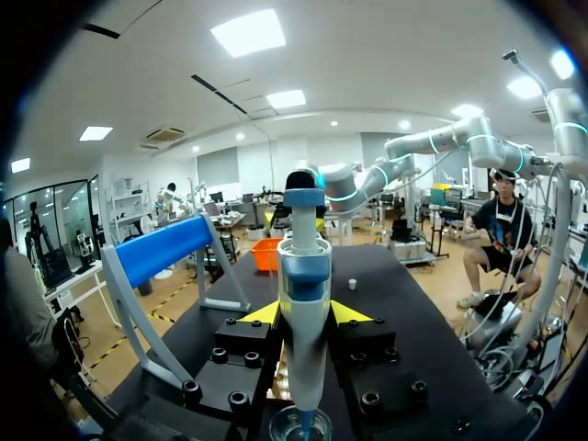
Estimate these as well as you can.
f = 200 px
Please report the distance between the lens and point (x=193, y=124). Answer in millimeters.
approx. 3025 mm
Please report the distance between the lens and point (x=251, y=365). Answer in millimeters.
approx. 57 mm
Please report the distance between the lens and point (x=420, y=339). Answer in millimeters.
approx. 306 mm
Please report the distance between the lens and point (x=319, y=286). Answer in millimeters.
approx. 83 mm
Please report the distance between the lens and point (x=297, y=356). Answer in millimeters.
approx. 89 mm
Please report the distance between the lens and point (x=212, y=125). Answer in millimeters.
approx. 3376 mm
